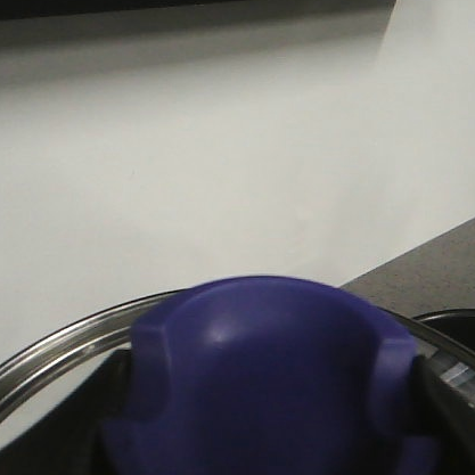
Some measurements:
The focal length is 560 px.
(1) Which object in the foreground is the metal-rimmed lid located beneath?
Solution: The blue knob
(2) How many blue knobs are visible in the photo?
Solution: There is one blue knob visible.
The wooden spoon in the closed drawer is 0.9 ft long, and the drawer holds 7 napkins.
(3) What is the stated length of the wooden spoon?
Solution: The stated length of the wooden spoon is 0.9 ft.
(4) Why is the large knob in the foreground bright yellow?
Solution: The large knob in the foreground is not yellow; it is dark blue.
